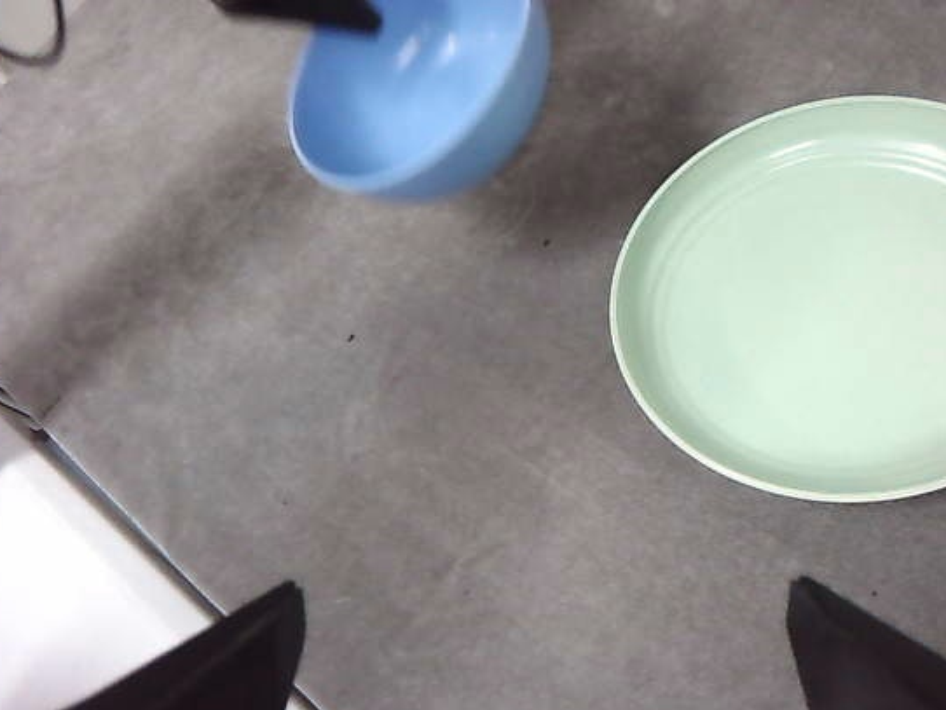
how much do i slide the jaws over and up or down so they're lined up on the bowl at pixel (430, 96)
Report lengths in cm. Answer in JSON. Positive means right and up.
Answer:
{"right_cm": -6.2, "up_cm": 7.9}
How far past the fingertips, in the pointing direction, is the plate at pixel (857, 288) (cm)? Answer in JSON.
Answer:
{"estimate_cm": 25.0}
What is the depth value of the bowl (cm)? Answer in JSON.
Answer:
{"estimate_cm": 41.9}
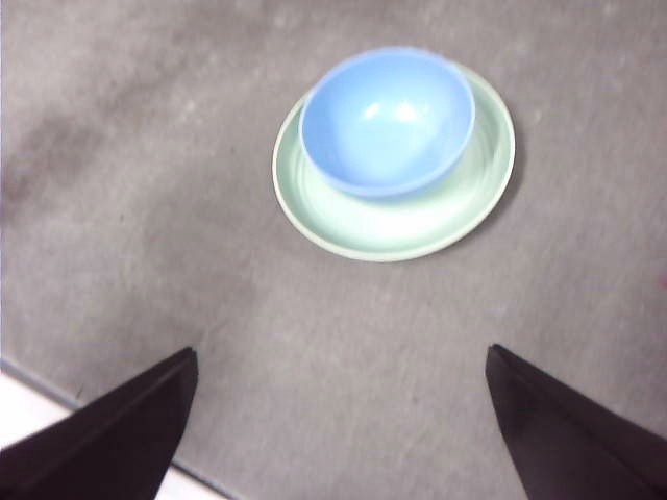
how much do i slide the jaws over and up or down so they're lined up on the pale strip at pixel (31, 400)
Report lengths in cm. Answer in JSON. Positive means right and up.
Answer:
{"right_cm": -25.5, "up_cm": -18.4}
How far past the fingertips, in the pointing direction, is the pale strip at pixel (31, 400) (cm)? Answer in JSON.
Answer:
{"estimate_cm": 21.2}
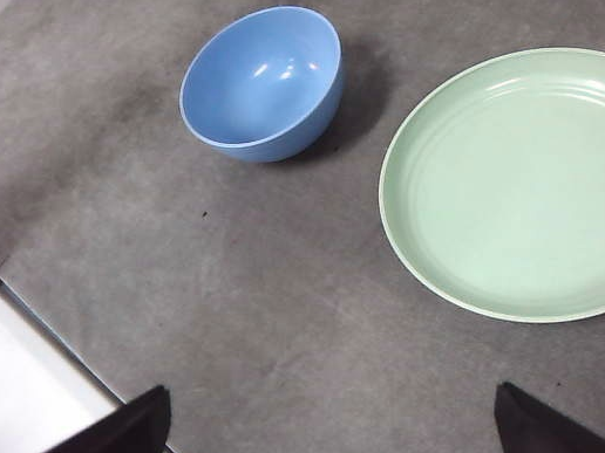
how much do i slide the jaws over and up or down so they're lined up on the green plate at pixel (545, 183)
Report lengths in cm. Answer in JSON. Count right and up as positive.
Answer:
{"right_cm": 14.2, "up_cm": 0.1}
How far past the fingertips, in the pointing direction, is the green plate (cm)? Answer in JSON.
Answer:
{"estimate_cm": 24.8}
